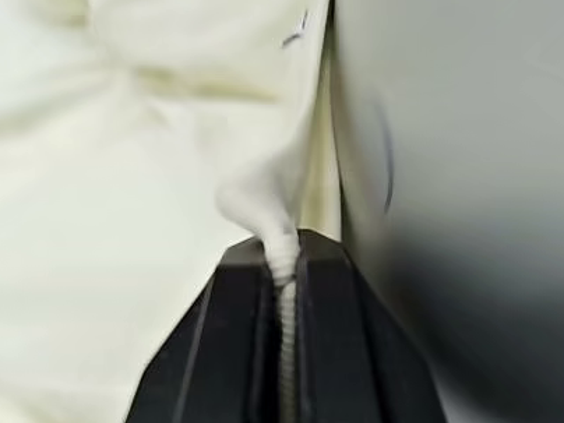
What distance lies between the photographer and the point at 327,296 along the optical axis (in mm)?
67

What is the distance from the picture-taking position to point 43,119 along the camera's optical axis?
0.596 feet

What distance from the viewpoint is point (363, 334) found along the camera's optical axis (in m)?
0.062

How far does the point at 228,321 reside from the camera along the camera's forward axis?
6.6 centimetres

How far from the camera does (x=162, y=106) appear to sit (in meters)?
0.172

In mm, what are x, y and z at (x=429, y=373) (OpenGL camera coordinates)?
(22, -24, -59)

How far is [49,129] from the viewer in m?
0.180

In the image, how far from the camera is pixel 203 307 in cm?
6.8

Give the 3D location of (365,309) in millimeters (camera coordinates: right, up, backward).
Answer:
(13, -16, -65)

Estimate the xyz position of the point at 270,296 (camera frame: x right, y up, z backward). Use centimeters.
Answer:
(-0.2, -1.4, -7.1)

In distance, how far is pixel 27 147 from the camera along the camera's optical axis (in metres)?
0.178

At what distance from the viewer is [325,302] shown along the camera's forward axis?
0.066 m
